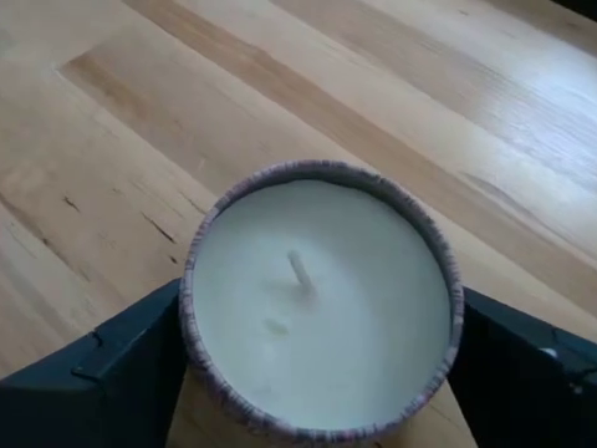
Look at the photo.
Input: For this image, determine the depth of the spot at (185,26).
Output: 17 cm
Input: Which is at a greater distance from the camera, the spot at (184,398) or the spot at (40,28)?
Output: the spot at (40,28)
Input: What distance is the spot at (220,81) from the camera at?
Output: 16 cm
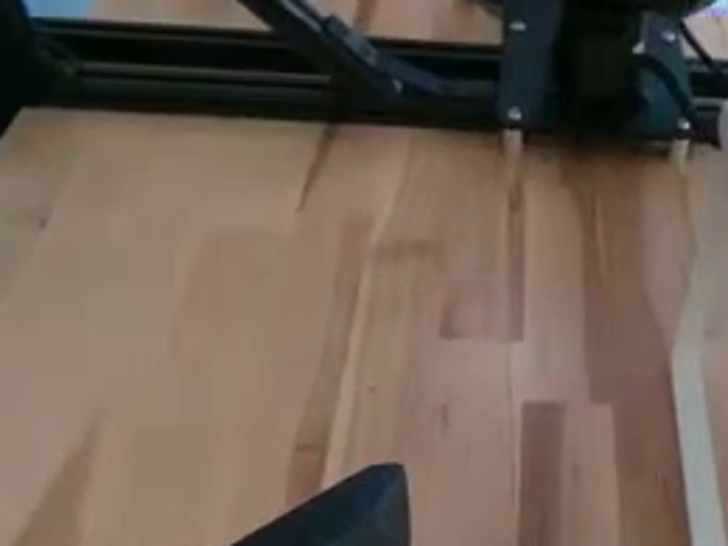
Input: For this image, determine the depth of the spot at (317,292).
Output: 50 cm
Input: Which is at a greater distance from the camera, the spot at (119,278) or the spot at (401,32)?
Output: the spot at (401,32)
Input: What distance is the spot at (670,40) from the camera at?
Output: 59 cm
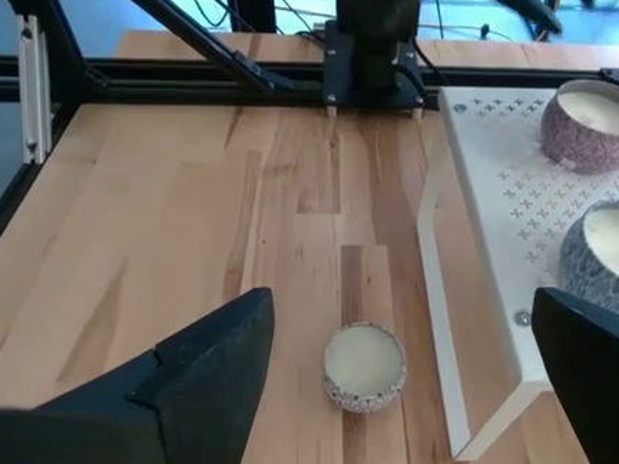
Input: For this image, determine the depth of the spot at (68,363).
Output: 38 cm
Input: Which is at a greater distance from the camera, the spot at (261,226) or the spot at (40,398)?
Output: the spot at (261,226)
Input: What distance is the spot at (37,161) from the camera at?
Output: 53 cm
